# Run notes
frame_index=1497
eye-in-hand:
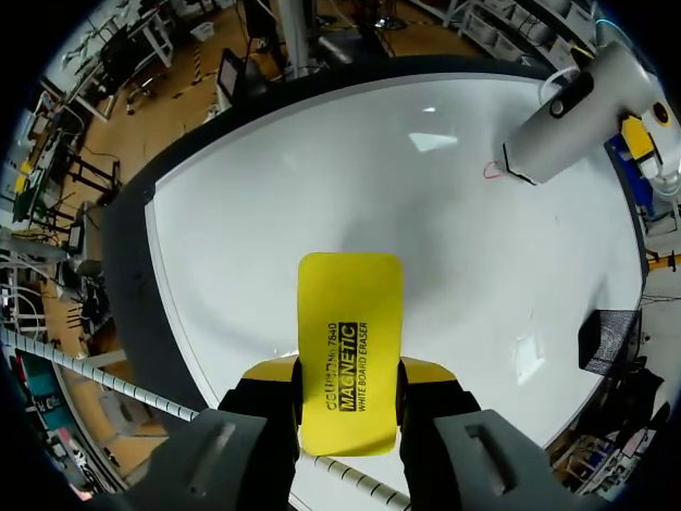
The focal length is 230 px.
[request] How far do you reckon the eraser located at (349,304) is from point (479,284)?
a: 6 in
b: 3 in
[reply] a
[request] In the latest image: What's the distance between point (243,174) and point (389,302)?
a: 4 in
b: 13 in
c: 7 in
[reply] c
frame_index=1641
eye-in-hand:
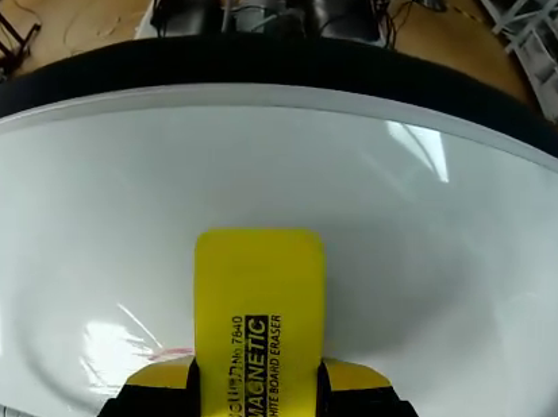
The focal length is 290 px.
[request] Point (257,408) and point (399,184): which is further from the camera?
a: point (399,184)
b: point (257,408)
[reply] a
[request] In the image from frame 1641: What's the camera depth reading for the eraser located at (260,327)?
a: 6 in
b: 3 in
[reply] b
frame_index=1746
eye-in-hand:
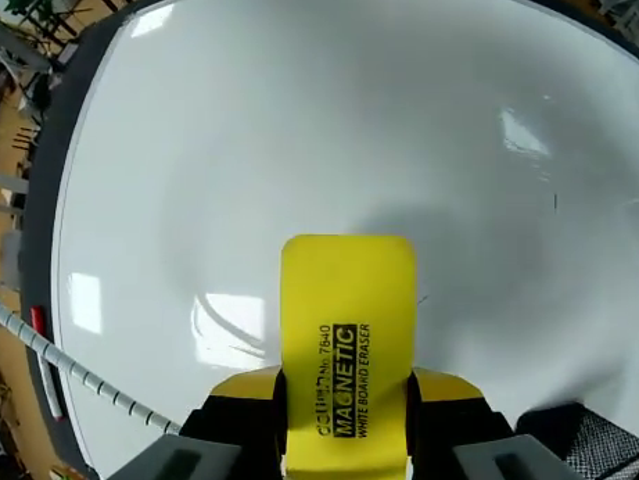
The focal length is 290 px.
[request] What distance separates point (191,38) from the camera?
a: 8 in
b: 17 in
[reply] a
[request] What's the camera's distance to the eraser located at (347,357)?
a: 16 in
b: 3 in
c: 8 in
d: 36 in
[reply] b
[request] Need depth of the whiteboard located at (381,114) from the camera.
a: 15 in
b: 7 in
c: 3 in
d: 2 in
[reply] b
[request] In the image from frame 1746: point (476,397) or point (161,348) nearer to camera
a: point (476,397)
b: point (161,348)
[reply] a
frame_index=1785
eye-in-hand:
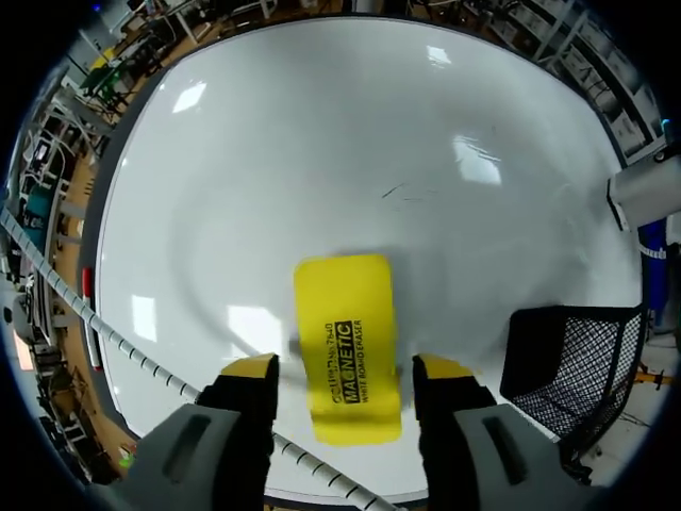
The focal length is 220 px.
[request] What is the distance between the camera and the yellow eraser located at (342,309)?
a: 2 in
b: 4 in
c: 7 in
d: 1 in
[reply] b
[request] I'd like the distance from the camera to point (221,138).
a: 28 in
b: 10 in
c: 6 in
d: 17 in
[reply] c
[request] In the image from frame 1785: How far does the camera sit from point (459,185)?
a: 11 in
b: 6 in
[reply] b
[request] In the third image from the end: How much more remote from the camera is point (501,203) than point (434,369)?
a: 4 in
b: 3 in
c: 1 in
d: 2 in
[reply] c
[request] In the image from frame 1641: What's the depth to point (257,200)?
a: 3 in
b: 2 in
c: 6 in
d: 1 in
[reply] c
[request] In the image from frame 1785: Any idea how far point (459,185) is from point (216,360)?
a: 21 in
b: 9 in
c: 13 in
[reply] b
